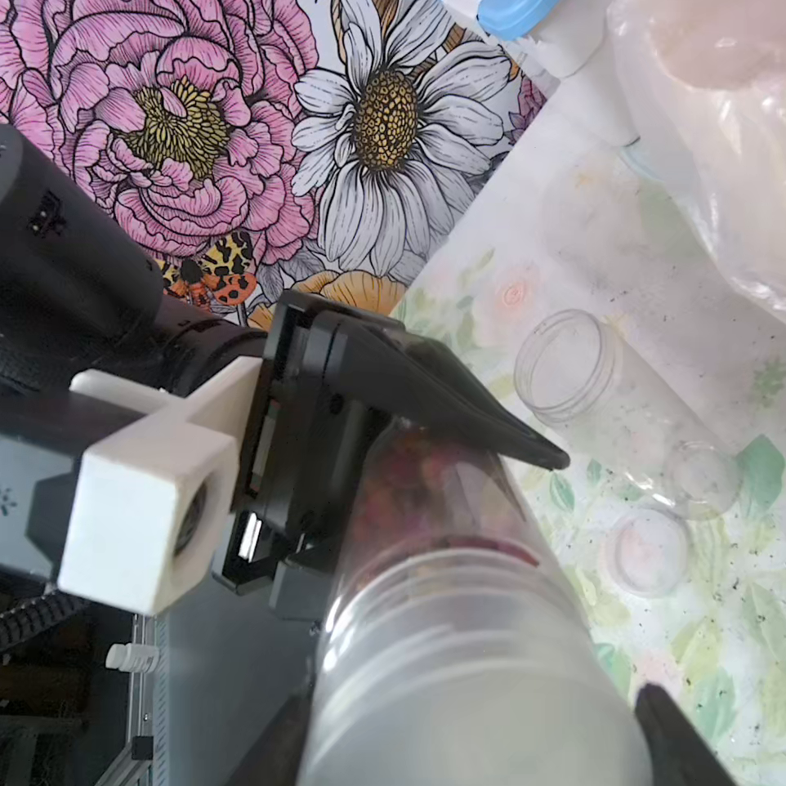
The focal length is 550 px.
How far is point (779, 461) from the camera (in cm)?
34.6
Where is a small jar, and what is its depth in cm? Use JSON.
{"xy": [590, 387], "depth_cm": 25.0}
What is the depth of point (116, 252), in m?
0.187
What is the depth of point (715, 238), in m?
0.180
